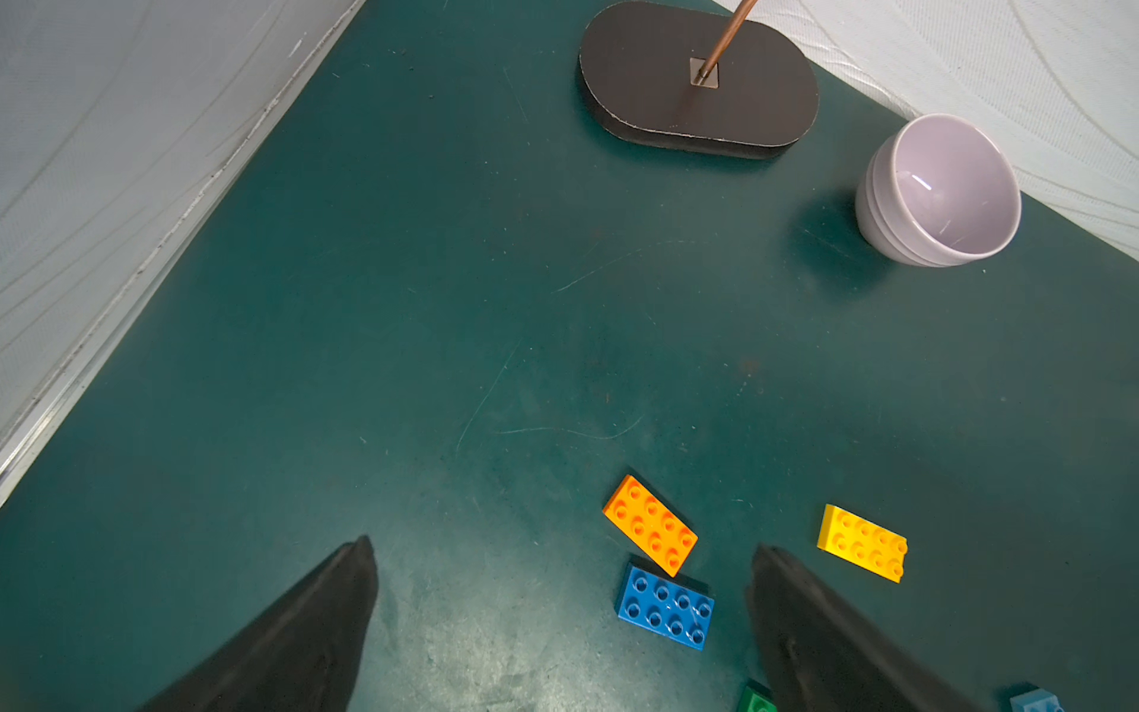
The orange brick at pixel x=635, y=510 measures 3.3 cm across.
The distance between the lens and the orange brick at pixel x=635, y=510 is 28.9 cm.
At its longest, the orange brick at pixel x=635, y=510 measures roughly 6.7 cm.
